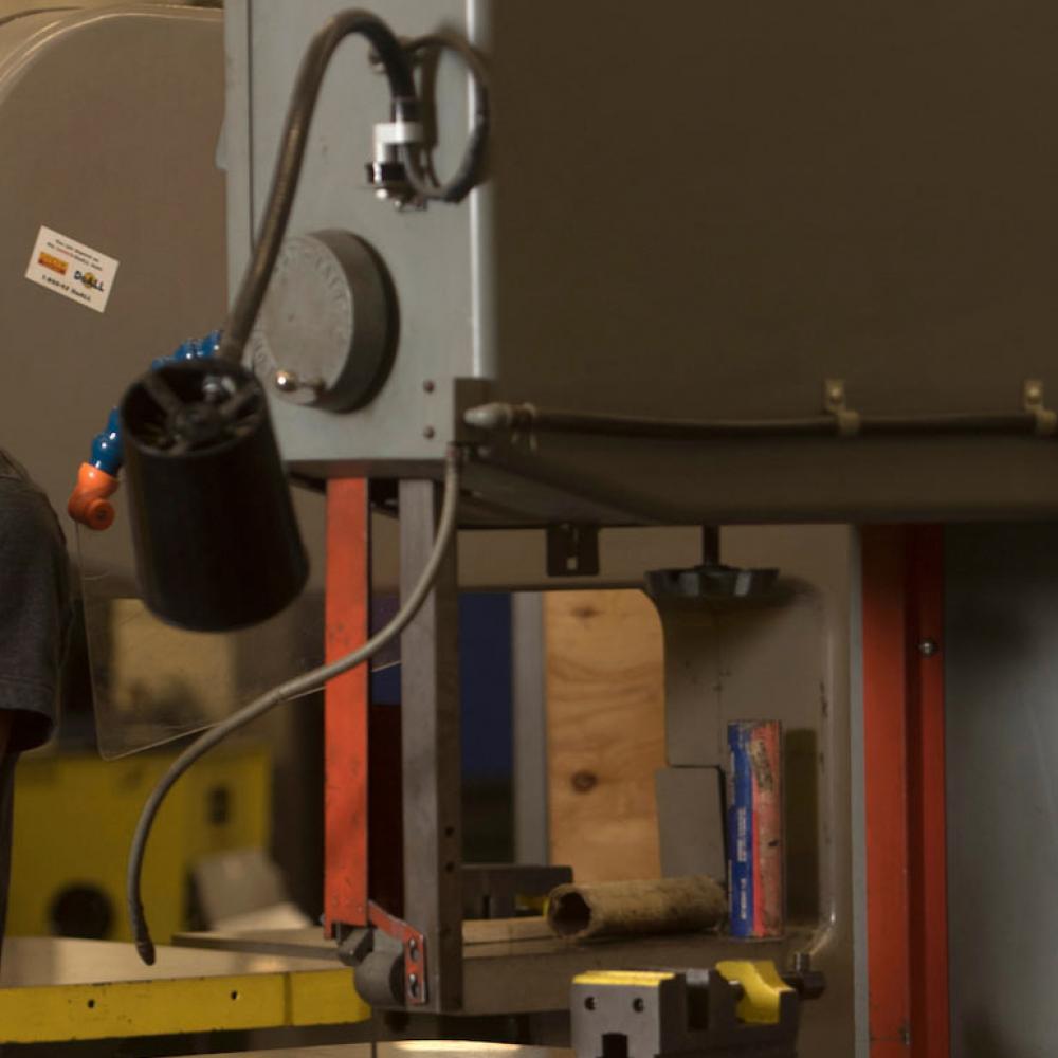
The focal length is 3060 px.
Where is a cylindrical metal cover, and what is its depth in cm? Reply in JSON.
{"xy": [210, 498], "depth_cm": 209.4}
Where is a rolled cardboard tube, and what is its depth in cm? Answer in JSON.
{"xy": [636, 907], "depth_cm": 302.9}
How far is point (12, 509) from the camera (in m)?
3.252
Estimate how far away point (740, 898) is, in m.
3.155
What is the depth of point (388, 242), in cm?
225.5
